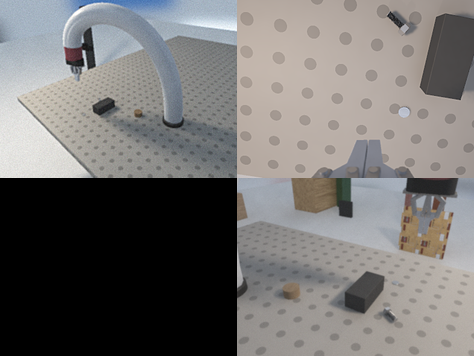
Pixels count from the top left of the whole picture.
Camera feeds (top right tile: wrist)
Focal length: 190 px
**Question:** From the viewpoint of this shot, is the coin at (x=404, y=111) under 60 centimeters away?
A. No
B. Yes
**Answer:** B. Yes

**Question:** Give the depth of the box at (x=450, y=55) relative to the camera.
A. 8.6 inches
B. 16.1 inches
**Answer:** A. 8.6 inches

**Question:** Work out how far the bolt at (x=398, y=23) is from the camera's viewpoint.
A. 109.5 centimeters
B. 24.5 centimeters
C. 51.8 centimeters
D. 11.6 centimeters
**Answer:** B. 24.5 centimeters

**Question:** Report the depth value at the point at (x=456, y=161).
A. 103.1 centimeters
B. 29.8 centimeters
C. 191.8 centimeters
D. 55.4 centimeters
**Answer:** B. 29.8 centimeters

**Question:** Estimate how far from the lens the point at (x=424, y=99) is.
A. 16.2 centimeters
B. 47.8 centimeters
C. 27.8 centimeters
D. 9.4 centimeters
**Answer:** C. 27.8 centimeters

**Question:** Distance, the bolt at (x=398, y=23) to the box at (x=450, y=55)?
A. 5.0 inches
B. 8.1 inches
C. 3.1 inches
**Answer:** C. 3.1 inches

